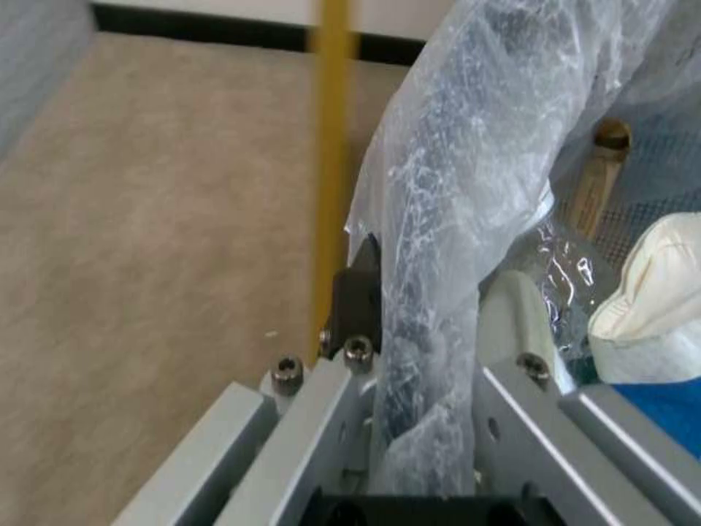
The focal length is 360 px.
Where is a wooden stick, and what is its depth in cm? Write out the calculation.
Pixel: (596, 174)
Endpoints: (581, 171), (614, 183)
Span in the image = sqrt((614 - 581)**2 + (183 - 171)**2) = 35 px
True span ~ 1.7 cm
Depth = focal length * true span / span in the image = 360 * 1.7 / 35 = 17.5 cm
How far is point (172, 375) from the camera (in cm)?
43.4
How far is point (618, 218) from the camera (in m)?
0.19
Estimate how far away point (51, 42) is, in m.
0.77
